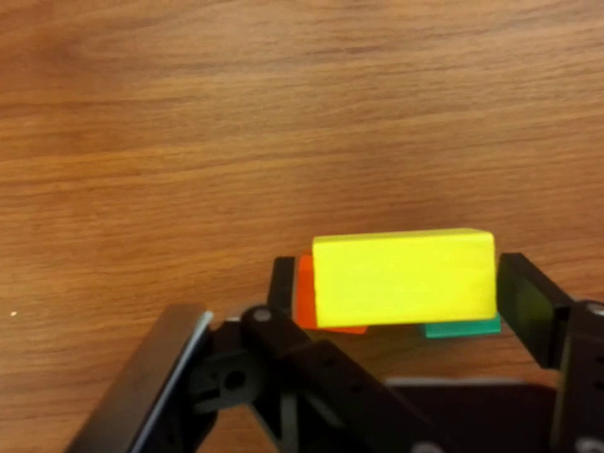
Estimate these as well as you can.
(1) How far into the scene is the spot at pixel (251, 233), counting from the camera?
Solution: 210 mm
(2) Along the viewing direction, how far away is the spot at pixel (3, 323)?
Solution: 223 mm
(3) Where along the depth axis is the spot at pixel (422, 250), counting from the camera?
Solution: 150 mm
(4) The spot at pixel (63, 151): how much farther than the spot at pixel (557, 409)?
Solution: 140 mm
(5) Is the spot at pixel (37, 97) less than 120 mm from the camera?
Solution: no
(6) From the camera, how far is the spot at pixel (96, 421)?
Solution: 85 mm
(7) How much is the distance from the spot at pixel (251, 233) to the spot at pixel (3, 323)?
Solution: 125 mm
